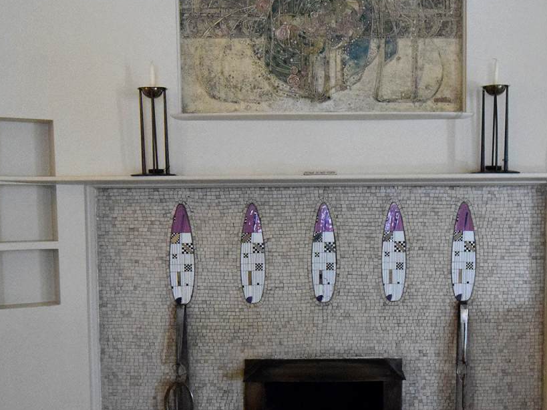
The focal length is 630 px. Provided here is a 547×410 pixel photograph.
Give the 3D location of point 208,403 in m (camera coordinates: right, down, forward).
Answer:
(-0.27, 0.84, 2.62)

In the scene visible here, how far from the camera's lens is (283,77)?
257cm

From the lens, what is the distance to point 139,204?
2.65 meters

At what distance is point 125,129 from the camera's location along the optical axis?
2.54 m

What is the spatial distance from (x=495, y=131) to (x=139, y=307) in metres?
1.60

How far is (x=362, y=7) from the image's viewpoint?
255cm

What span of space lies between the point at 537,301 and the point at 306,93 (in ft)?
4.24

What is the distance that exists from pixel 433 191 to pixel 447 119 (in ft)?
0.98

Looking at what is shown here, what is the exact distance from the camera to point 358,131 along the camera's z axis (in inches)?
99.9

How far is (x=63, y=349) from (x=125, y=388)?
31 centimetres

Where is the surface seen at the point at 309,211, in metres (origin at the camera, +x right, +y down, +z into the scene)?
(0.15, 0.03, 2.62)

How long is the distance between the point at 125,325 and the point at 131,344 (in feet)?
0.27

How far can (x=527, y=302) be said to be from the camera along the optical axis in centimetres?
256

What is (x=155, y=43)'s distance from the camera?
8.36 ft

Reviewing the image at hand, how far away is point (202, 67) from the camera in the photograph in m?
2.57

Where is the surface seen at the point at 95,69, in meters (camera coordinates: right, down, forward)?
(-0.69, -0.52, 2.54)

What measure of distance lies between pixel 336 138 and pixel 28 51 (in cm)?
123

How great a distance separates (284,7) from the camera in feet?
8.42
